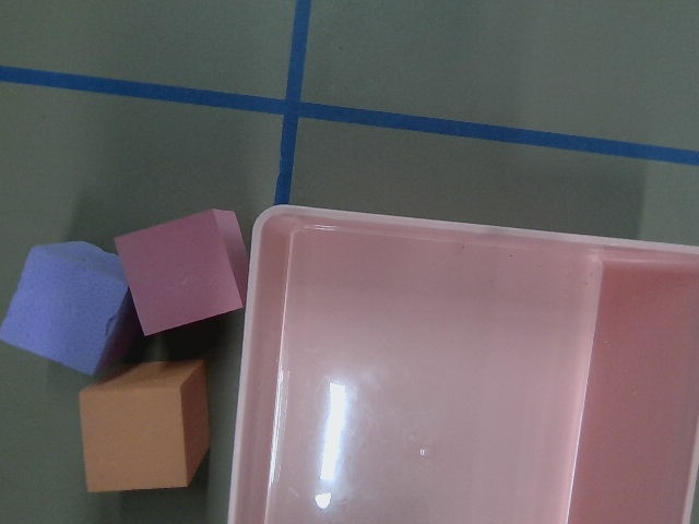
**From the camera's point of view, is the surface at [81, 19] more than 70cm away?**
No

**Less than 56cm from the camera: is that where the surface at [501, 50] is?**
Yes

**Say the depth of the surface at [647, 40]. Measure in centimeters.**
Roughly 35.2cm from the viewpoint.

